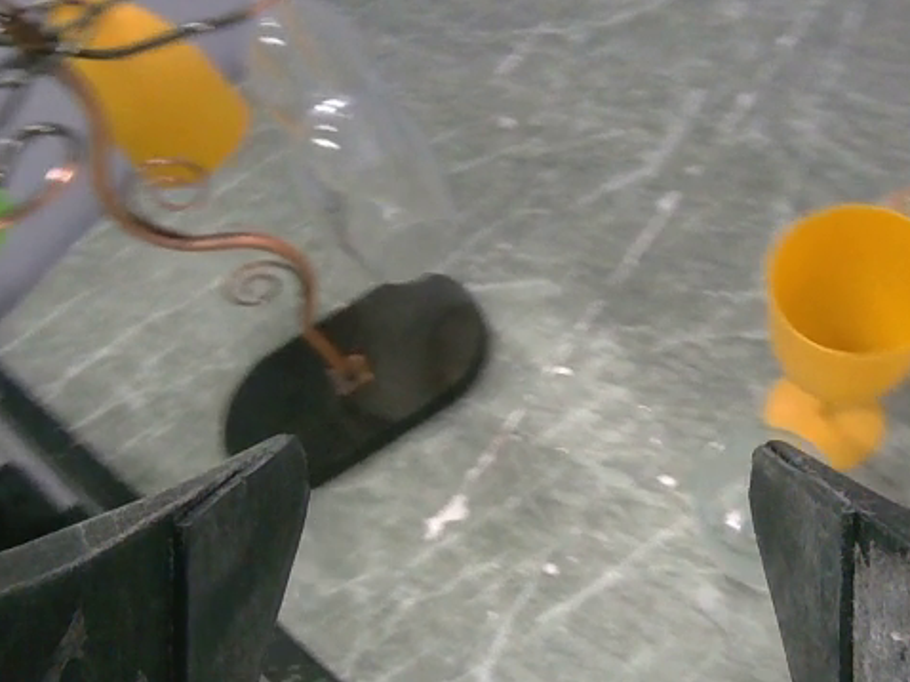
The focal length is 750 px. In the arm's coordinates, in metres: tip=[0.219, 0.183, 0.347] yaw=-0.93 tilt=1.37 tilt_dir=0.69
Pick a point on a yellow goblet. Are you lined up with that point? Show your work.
Yellow goblet: at (861, 288)
Going straight down, the gripper lands at: (684, 650)
Offset right in the image ~ 0.114 m
Offset up in the image ~ 0.165 m
Image right, in the arm's axes = (cos(yaw), sin(yaw)) = (cos(-0.93), sin(-0.93)) = (0.598, -0.802)
Image up, in the arm's axes = (-sin(yaw), cos(yaw)) = (0.802, 0.598)
Move = offset right * image right + offset up * image up = 0.114 * (0.598, -0.802) + 0.165 * (0.802, 0.598) = (0.201, 0.007) m
Target = tip + move = (0.219, 0.183) + (0.201, 0.007) = (0.420, 0.190) m
Distance to move = sqrt(0.201**2 + 0.007**2) = 0.201 m
Lined up (within 0.02 m)? 0.201 >= 0.02, so no
